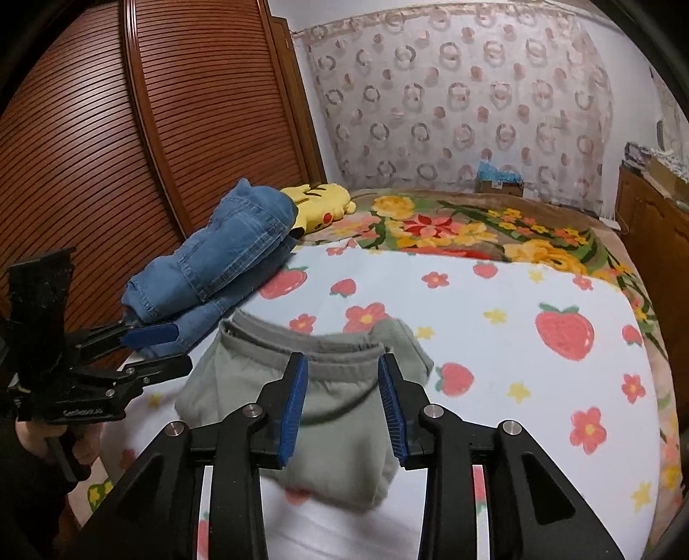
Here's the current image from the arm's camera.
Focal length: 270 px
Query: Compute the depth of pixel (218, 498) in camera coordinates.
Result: 4.8 centimetres, roughly.
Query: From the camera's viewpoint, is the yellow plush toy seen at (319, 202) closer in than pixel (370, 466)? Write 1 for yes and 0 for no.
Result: 0
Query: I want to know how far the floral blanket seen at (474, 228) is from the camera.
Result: The depth is 100.5 centimetres.
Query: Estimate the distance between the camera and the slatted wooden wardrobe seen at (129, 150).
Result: It's roughly 59.5 centimetres from the lens.
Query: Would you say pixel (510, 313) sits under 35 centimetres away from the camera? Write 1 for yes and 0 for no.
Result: 1
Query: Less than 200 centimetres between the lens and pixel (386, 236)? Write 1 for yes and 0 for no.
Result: 1
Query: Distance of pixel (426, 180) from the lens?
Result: Roughly 201.3 centimetres.
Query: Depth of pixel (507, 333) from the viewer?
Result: Close to 22.5 centimetres.
